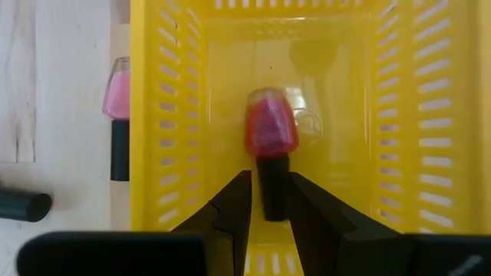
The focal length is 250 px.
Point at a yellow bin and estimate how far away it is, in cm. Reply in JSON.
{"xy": [399, 115], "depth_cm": 11.1}
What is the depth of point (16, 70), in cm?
14.2
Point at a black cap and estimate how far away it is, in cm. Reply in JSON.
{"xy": [272, 188], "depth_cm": 11.7}
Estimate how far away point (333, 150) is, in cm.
13.1
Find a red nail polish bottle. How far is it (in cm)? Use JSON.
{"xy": [270, 126], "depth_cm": 11.5}
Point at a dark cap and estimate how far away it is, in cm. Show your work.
Pixel: (23, 205)
Edge pixels: (22, 220), (26, 191)
Size in the image = sqrt((26 - 22)^2 + (220 - 191)^2) = 29 px
Actual size: about 1.5 cm
Depth = focal length * actual size / size in the image = 250 * 1.5 / 29 = 12.9 cm
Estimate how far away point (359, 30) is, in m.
0.129
